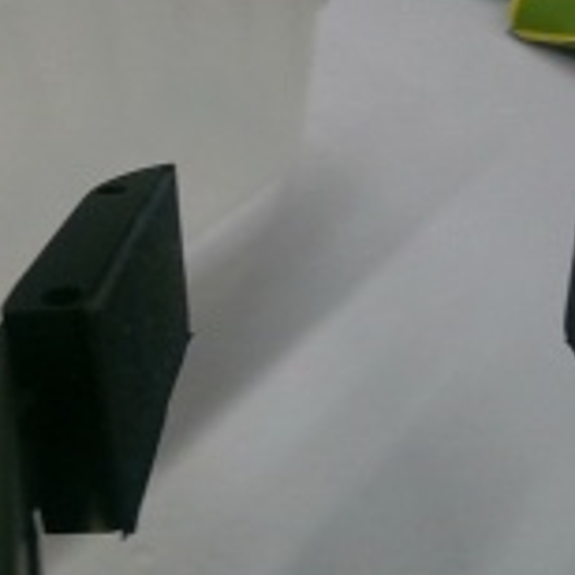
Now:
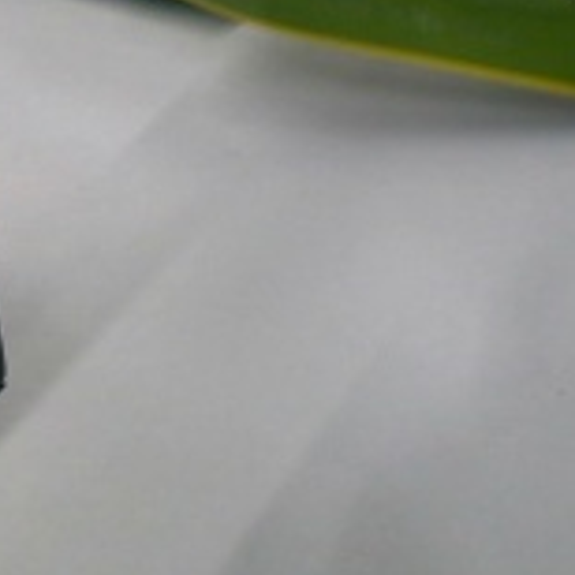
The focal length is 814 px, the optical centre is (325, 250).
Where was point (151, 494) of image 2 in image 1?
[487, 344]
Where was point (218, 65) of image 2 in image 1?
[496, 28]
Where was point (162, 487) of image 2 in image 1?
[496, 340]
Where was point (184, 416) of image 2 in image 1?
[508, 290]
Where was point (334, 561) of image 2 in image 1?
out of view
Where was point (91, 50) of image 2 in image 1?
[383, 0]
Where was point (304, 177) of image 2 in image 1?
out of view
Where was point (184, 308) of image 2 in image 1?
[496, 210]
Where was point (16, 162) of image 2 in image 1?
[331, 79]
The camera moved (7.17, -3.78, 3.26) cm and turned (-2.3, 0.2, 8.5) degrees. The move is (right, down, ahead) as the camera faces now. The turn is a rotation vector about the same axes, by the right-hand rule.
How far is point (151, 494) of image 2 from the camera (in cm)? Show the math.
Same point in image 1: (487, 344)
Lens distortion: small
Corrected for the turn = (487, 344) rotated by (2.3, -0.2, -8.5) degrees = (493, 286)
Disparity in x = 493 - 151 = 342 px
Pixels from centre = 493 - 325 = 168 px
Depth = (focal length × move right - pixels from centre × move ahead) / disparity = (814 × 7.17 - 168 × 3.26) / 342 = (5836.38 - 547.68) / 342 = 5288.7 / 342 = 15.5 cm
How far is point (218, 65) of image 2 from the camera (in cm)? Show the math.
Same point in image 1: (496, 28)
Lens distortion: small
Corrected for the turn = (496, 28) rotated by (2.3, -0.2, -8.5) degrees = (458, -30)
Disparity in x = 458 - 218 = 240 px
Pixels from centre = 458 - 325 = 133 px
Depth = (focal length × move right - pixels from centre × move ahead) / disparity = (814 × 7.17 - 133 × 3.26) / 240 = (5836.38 - 433.58) / 240 = 5402.8 / 240 = 22.5 cm
